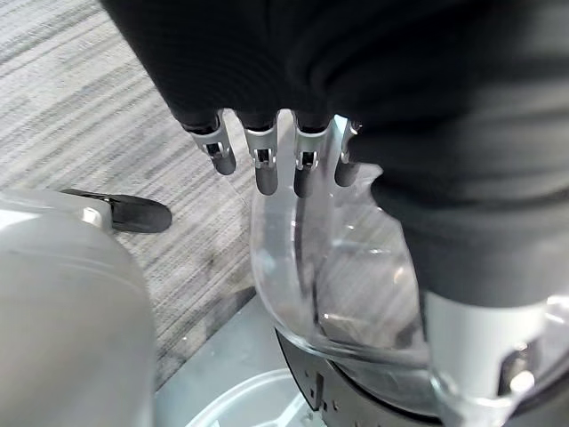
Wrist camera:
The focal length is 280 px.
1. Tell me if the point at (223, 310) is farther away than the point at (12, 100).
Yes.
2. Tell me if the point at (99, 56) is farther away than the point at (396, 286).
Yes.
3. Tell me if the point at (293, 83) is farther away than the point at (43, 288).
No.
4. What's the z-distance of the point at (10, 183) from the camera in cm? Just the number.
41.0
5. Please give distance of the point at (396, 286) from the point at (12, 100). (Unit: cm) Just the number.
57.0
